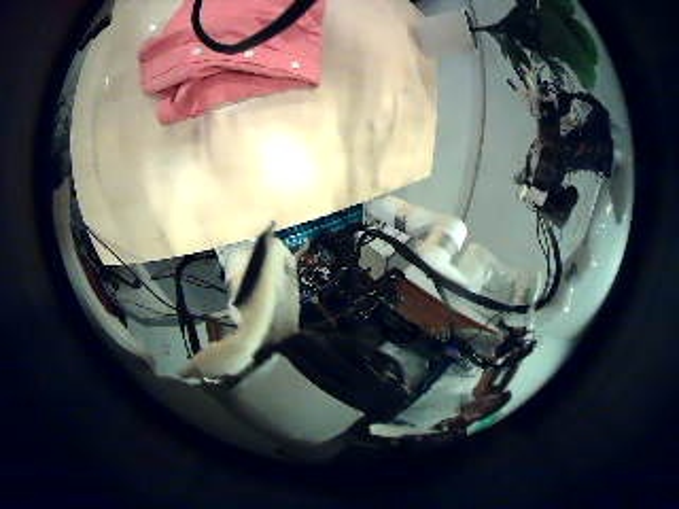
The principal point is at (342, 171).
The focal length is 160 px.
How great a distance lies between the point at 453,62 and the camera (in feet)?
2.637

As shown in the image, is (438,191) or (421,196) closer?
(438,191)

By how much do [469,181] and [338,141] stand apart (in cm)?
106.1

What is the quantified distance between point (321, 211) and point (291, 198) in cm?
9.0

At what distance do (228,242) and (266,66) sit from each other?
0.336m

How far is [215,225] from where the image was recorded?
25.1cm

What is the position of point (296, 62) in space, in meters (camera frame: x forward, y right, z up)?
(0.224, -0.075, 0.178)

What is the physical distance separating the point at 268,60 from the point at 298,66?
0.171 ft

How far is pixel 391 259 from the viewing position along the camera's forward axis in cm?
111.8

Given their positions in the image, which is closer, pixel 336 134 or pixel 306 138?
pixel 306 138

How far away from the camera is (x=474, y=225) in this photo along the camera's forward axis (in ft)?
3.046

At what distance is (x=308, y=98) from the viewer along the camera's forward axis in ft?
1.012

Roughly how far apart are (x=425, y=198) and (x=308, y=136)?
4.002 ft

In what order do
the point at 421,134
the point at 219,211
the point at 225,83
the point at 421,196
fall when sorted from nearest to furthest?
the point at 225,83 → the point at 219,211 → the point at 421,134 → the point at 421,196

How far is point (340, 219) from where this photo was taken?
506mm

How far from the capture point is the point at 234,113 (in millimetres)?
235

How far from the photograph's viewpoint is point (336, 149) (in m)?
0.378

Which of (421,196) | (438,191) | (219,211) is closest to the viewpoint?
(219,211)

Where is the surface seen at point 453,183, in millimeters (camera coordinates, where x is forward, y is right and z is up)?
(1031, 814, -86)

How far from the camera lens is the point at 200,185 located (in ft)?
0.733

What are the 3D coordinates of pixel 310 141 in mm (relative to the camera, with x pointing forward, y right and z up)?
(335, -66, 65)

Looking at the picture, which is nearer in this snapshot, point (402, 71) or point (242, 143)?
point (242, 143)

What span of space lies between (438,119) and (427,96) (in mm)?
565
